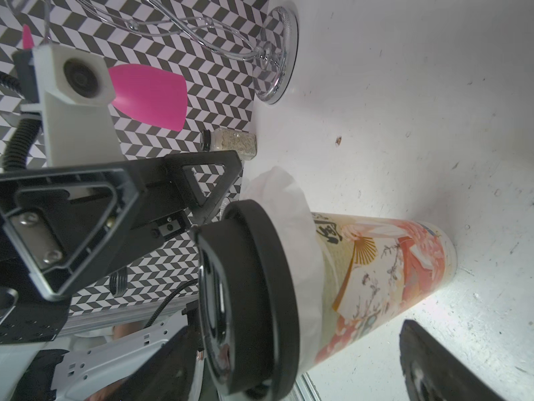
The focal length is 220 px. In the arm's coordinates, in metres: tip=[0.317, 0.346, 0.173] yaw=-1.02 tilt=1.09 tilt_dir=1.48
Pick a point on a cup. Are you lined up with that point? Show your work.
Cup: pixel (380, 270)
Going straight down, the gripper lands at: (431, 288)
Error right in the image ~ 0.014 m (measured in the arm's xy plane; from this camera angle, the point appears left of the landing spot)
Error up in the image ~ 0.022 m
Image right, in the arm's axes = (cos(yaw), sin(yaw)) = (cos(-1.02), sin(-1.02)) = (0.523, -0.852)
Image up, in the arm's axes = (-sin(yaw), cos(yaw)) = (0.852, 0.523)
Move = error right * image right + error up * image up = 0.014 * (0.523, -0.852) + 0.022 * (0.852, 0.523) = (0.026, 0.000) m
Goal = tip + move = (0.317, 0.346) + (0.026, 0.000) = (0.343, 0.346) m
Distance to move = sqrt(0.026**2 + 0.000**2) = 0.026 m
Lined up (within 0.02 m)? 0.026 >= 0.02, so no
